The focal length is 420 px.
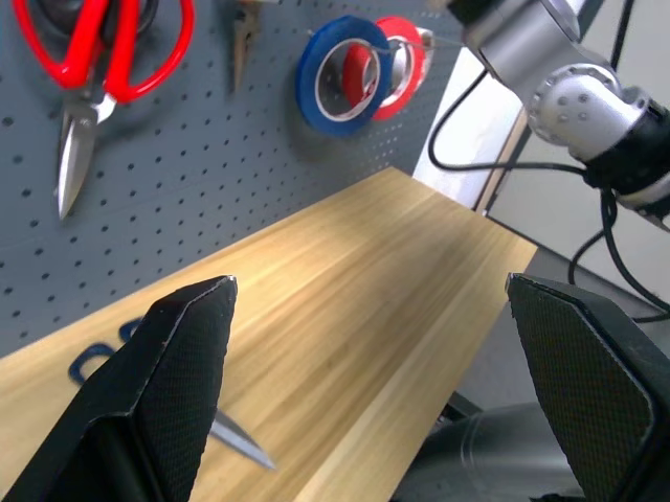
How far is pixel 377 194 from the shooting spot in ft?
2.15

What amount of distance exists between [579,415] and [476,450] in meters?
0.41

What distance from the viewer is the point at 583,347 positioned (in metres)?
0.07

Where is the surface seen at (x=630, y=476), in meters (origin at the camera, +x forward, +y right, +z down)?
(0.061, 0.045, 0.033)

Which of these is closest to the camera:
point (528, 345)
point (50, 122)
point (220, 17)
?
point (528, 345)

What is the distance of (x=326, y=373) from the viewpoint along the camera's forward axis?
0.38 m

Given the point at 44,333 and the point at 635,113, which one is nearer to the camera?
the point at 635,113

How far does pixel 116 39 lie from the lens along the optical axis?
221mm

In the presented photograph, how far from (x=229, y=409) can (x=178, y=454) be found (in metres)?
0.29

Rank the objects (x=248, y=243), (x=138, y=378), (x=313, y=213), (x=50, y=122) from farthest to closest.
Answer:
(x=313, y=213) → (x=248, y=243) → (x=50, y=122) → (x=138, y=378)

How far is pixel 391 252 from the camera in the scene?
1.802 ft

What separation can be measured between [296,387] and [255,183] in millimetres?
218

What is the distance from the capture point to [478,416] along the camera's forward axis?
0.46 m

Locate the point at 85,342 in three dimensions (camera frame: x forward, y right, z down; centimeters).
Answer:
(34.5, -20.7, 7.4)

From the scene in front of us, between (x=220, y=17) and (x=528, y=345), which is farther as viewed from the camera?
(x=220, y=17)

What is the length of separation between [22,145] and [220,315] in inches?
9.11

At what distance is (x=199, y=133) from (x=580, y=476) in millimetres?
346

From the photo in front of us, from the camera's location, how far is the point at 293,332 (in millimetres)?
411

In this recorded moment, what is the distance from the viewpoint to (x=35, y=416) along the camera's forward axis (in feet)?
0.96

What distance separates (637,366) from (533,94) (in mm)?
267

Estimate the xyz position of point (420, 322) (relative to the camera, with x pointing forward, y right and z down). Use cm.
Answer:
(46.6, 10.0, 7.7)

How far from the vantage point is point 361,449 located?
0.34 metres

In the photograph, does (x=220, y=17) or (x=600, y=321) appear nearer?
(x=600, y=321)
